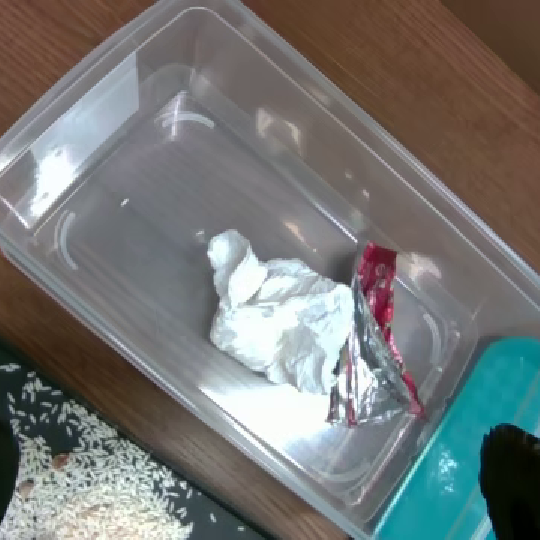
### Tell me the end-effector-frame translation to the teal plastic tray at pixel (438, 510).
It's 0.139 meters to the right, 0.245 meters down and 0.173 meters forward.

### sideways move needed to align with the tissue?
My estimate is 0.022 meters to the right.

### How far does the hand need to go straight ahead to be even with the tissue?
Approx. 0.202 meters.

